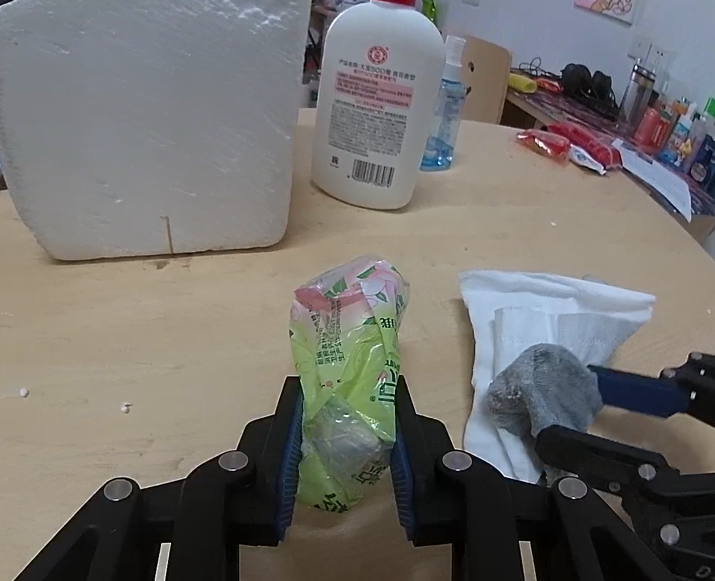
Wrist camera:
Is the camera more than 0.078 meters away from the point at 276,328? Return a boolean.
True
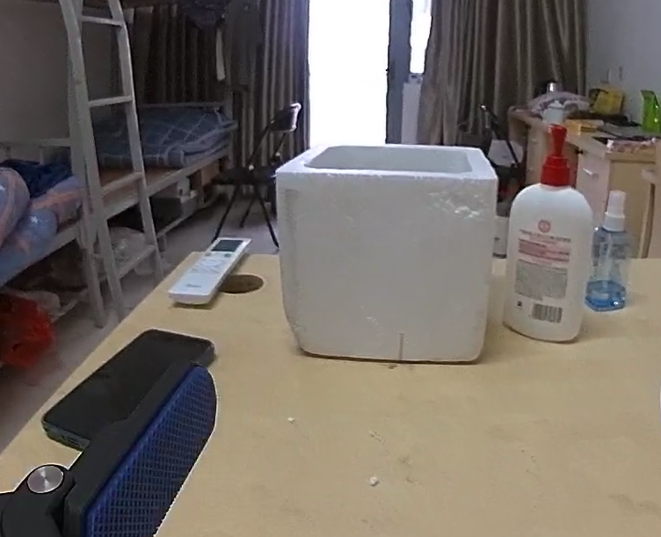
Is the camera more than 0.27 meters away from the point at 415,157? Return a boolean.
True
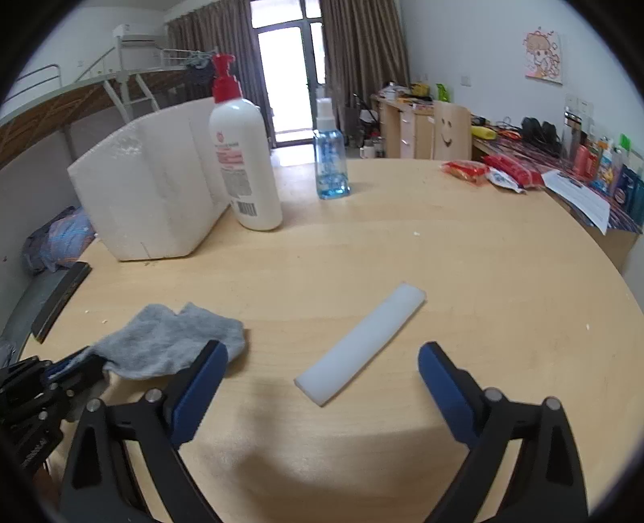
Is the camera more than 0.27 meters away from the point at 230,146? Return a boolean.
False
